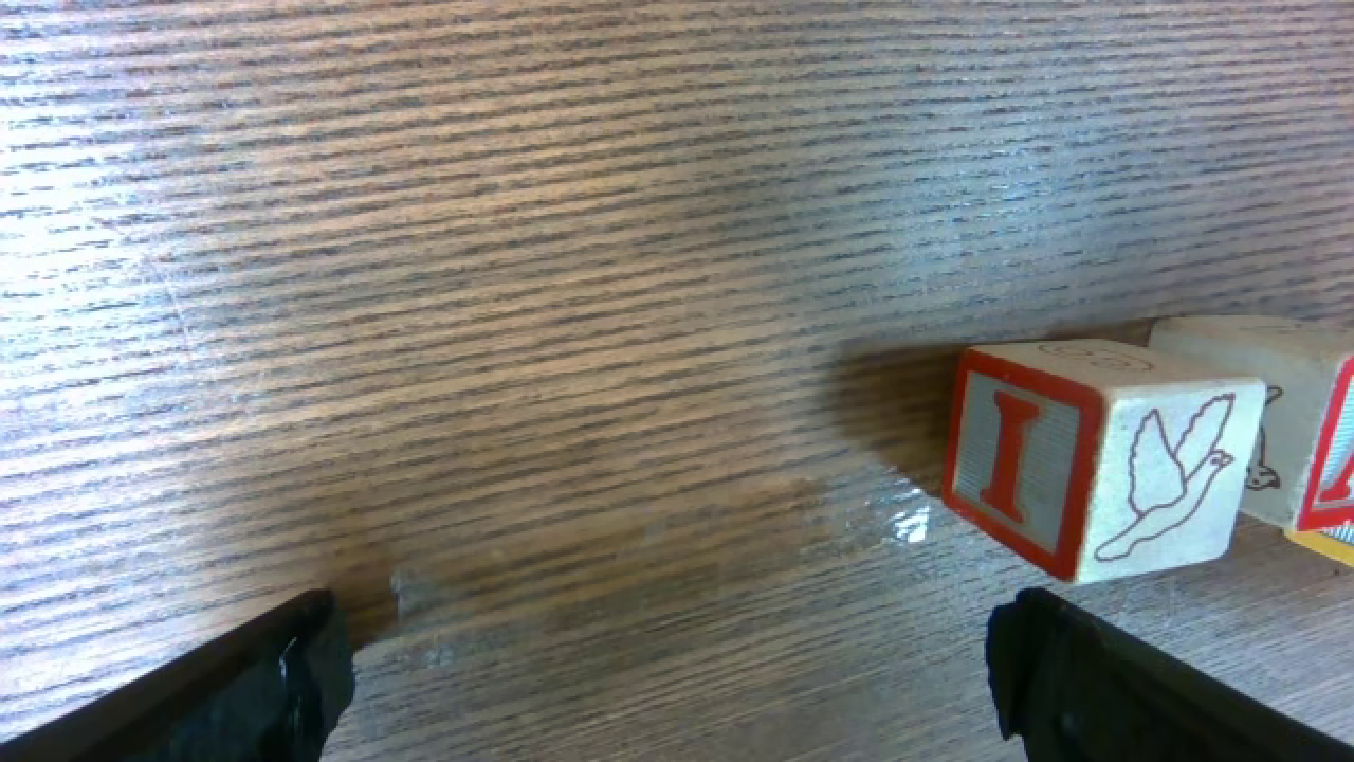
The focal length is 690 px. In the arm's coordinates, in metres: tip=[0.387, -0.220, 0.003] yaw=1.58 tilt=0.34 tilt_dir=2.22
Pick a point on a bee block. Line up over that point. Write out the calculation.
Bee block: pixel (1103, 430)
Where the gripper would land: (646, 568)
Error right in the picture: about 0.056 m
Error up in the picture: about 0.027 m
Picture right, in the arm's axes = (cos(yaw), sin(yaw)) = (cos(1.58), sin(1.58)) = (-0.009, 1.000)
Picture up, in the arm's axes = (-sin(yaw), cos(yaw)) = (-1.000, -0.009)
Move = error right * picture right + error up * picture up = 0.056 * (-0.009, 1.000) + 0.027 * (-1.000, -0.009) = (-0.028, 0.056) m
Goal = tip + move = (0.387, -0.220) + (-0.028, 0.056) = (0.359, -0.164) m
Distance to move = sqrt((-0.028)^2 + 0.056^2) = 0.063 m
Lined up before moving (within 0.02 m)? 0.063 >= 0.02, so no
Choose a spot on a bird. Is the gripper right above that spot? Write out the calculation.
Bird: pixel (1173, 468)
Where the gripper would land: (646, 568)
Error right in the picture: about 0.069 m
Error up in the picture: about 0.020 m
Picture right, in the arm's axes = (cos(yaw), sin(yaw)) = (cos(1.58), sin(1.58)) = (-0.009, 1.000)
Picture up, in the arm's axes = (-sin(yaw), cos(yaw)) = (-1.000, -0.009)
Move = error right * picture right + error up * picture up = 0.069 * (-0.009, 1.000) + 0.020 * (-1.000, -0.009) = (-0.021, 0.069) m
Goal = tip + move = (0.387, -0.220) + (-0.021, 0.069) = (0.366, -0.151) m
Distance to move = sqrt((-0.021)^2 + 0.069^2) = 0.072 m
Lined up (within 0.02 m)? 0.072 >= 0.02, so no
